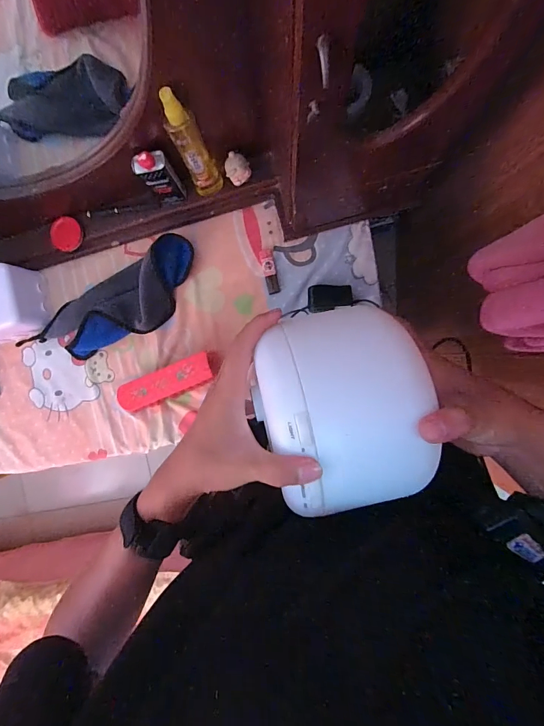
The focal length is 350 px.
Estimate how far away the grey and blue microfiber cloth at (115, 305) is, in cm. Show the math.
Edge pixels: (21, 345), (178, 234)
Actual size ≈ 37.0 cm
Apparent size = √((178 - 21)² + (345 - 234)²) = 192 px
Distance = focal length × actual size / apparent size = 350 × 37.0 / 192 = 67.4 cm
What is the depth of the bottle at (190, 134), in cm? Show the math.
Edge pixels: (161, 87), (214, 193)
Actual size ≈ 18.4 cm
Apparent size = √((214 - 161)² + (193 - 87)²) = 119 px
Distance = focal length × actual size / apparent size = 350 × 18.4 / 119 = 54.1 cm
